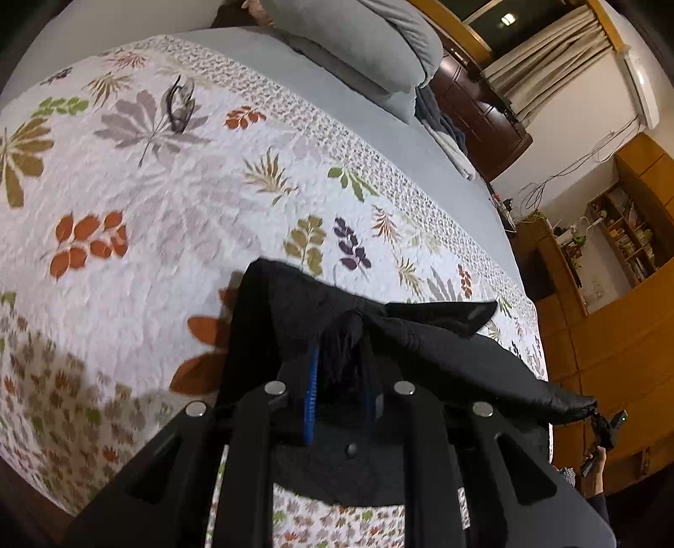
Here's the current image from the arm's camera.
Which is farther away in this picture, the leaf-print quilt located at (x=177, y=197) or the spot at pixel (x=209, y=355)? Tell me briefly. The leaf-print quilt located at (x=177, y=197) is the farther one.
What's the depth to the spot at pixel (x=273, y=77)? Tell me briefly. That's 475 millimetres.
Give the depth of the spot at pixel (x=266, y=145) relative to the camera. Tell me briefly. I'd estimate 345 millimetres.
Need to know the nearer one: the spot at pixel (x=143, y=266) or the spot at pixel (x=390, y=73). Tell me briefly. The spot at pixel (x=143, y=266) is nearer.
The spot at pixel (x=440, y=188) is it farther from camera than the spot at pixel (x=503, y=127)? True or false? False.
In the actual world, the leaf-print quilt located at (x=177, y=197) is how far from the spot at pixel (x=390, y=73)? Tell me briefly. Looks like 913 millimetres.
How far is the spot at pixel (x=273, y=77) from the spot at pixel (x=143, y=266)? Tell me briefly. Somewhere around 575 millimetres.
